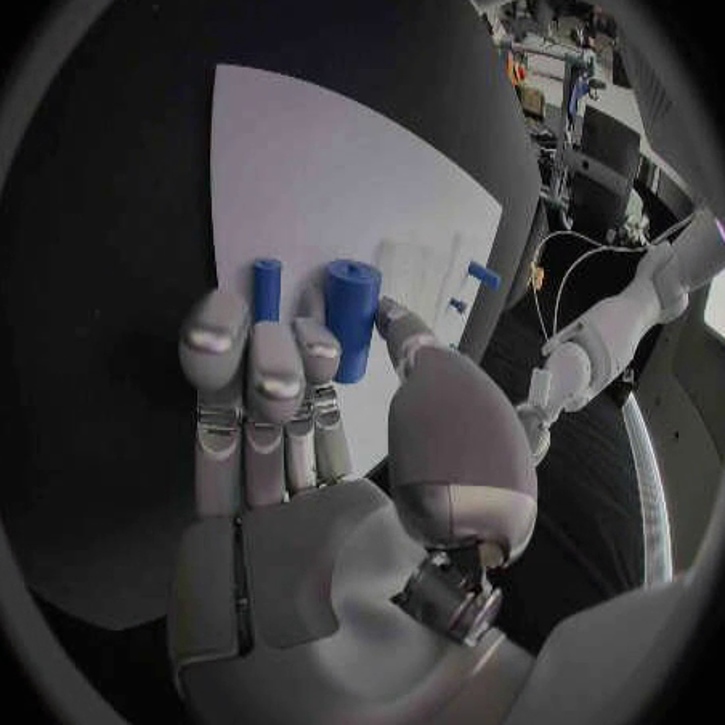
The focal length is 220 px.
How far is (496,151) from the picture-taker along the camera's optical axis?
0.194 metres

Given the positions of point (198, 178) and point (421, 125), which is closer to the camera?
point (198, 178)

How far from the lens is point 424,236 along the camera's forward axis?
171 mm

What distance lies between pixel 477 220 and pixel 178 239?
0.292m

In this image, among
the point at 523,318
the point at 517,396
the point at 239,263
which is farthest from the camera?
the point at 523,318

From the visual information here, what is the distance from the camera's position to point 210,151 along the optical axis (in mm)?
59

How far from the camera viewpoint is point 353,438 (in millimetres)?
262

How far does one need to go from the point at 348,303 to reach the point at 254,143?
82 mm

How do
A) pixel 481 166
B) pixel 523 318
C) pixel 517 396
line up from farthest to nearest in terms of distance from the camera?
pixel 523 318
pixel 517 396
pixel 481 166

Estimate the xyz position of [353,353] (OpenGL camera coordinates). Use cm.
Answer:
(-0.5, 0.4, -13.5)

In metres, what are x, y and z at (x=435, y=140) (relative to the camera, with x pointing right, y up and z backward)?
(0.060, 0.141, -0.132)

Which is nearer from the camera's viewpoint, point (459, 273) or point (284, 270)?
point (284, 270)

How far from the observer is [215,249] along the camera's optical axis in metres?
0.080

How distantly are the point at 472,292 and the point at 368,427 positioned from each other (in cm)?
23.9

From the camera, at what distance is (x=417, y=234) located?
16.5 centimetres

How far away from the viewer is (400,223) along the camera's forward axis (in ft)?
0.484

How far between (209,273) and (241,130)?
0.056 metres

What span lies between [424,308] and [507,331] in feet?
7.602

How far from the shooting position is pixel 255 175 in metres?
0.076

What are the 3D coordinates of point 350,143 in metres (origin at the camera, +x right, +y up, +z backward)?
(-0.005, 0.097, -0.095)

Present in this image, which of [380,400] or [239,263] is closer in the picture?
[239,263]

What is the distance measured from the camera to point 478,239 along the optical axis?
0.823ft

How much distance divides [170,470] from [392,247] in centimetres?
21.6
